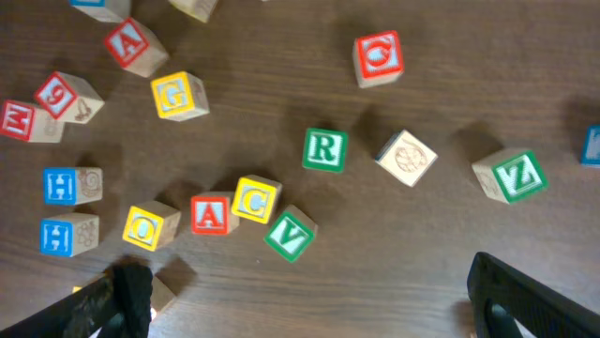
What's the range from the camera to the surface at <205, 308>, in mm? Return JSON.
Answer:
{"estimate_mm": 279}
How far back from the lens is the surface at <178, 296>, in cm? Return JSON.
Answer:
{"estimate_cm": 28.2}
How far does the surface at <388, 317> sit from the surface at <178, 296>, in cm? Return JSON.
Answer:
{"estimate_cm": 19.1}
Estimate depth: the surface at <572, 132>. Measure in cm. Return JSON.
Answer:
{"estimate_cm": 23.5}
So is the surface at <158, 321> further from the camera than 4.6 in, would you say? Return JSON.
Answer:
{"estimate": true}
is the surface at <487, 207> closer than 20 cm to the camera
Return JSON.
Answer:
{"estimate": false}
